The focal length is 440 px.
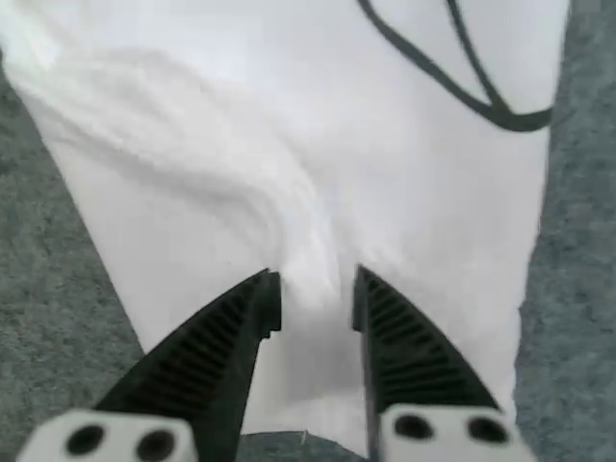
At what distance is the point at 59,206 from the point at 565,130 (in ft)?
0.519

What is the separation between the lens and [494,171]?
13.3 centimetres

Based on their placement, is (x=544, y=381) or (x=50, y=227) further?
(x=544, y=381)

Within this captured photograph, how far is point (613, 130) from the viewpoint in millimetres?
129

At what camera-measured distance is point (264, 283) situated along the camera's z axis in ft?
0.399

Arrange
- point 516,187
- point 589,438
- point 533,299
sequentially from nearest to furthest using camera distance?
point 516,187 → point 533,299 → point 589,438

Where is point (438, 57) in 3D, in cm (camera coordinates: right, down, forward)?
(3.8, -4.7, 12.1)

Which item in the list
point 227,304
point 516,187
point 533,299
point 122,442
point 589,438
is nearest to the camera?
point 122,442

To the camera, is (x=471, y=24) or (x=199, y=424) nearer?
(x=199, y=424)

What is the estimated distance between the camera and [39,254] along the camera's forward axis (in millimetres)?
151

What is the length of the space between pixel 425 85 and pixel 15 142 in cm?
12.3

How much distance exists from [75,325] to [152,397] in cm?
9.9

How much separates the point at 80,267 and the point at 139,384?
8.2 cm

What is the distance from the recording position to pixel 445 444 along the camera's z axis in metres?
0.072

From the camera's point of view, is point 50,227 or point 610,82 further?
point 50,227

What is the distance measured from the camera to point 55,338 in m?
0.168

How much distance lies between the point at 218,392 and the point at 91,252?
0.088 m

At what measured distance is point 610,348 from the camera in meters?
0.168

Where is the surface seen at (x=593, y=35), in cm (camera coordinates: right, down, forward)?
(7.8, -5.1, 11.7)

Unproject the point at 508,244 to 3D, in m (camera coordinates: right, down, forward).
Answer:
(0.067, 0.006, 0.143)

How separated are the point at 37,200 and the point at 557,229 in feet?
0.556

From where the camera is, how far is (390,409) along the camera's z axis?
0.261 ft

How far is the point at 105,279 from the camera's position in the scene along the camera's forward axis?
0.510ft
